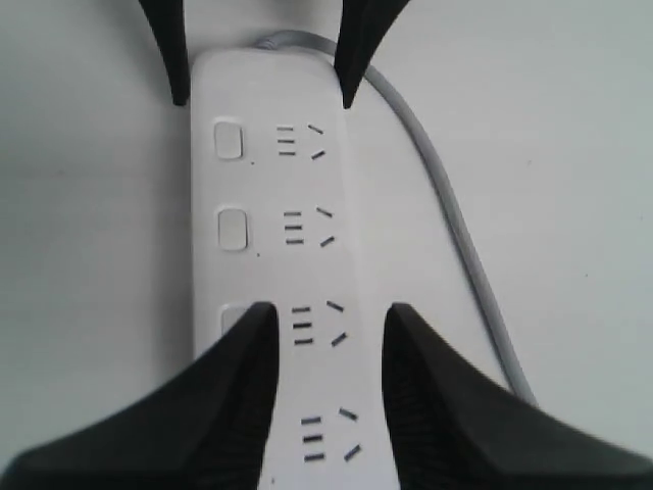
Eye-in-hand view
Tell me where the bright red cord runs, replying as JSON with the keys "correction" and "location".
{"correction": "The cord is grey, not bright red.", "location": "It curves from the top end of the white power strip down along its right side."}
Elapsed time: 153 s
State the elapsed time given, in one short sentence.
The elapsed time is 153 s.
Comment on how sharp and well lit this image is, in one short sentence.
The image is somewhat soft, with muted, dim lighting that still leaves the main object clear.
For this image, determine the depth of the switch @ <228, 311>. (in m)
Roughly 0.193 meters from the viewpoint.
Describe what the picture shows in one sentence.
A white power strip with a grey cord lies on a pale surface, with dark gripper fingers reaching in from the top and bottom edges.
